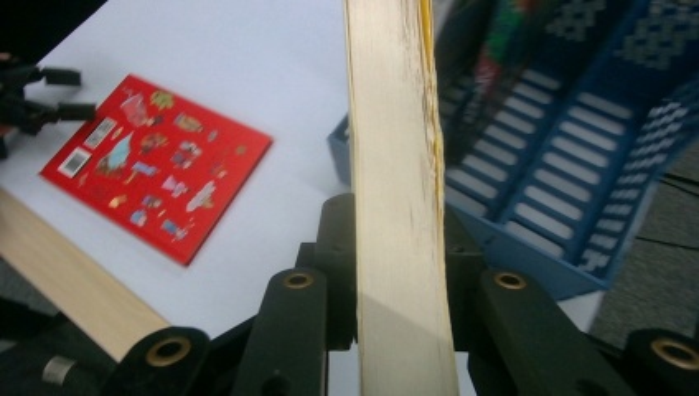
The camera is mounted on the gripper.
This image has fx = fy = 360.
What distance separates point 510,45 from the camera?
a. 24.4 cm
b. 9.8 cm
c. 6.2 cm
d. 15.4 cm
a.
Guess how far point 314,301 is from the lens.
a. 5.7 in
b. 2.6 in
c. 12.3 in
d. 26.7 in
b.
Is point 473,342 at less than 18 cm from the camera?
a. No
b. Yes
b.
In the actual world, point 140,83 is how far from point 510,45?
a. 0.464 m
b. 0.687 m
a.
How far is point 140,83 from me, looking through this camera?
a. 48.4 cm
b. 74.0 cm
a.
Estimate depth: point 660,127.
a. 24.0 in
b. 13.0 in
b.
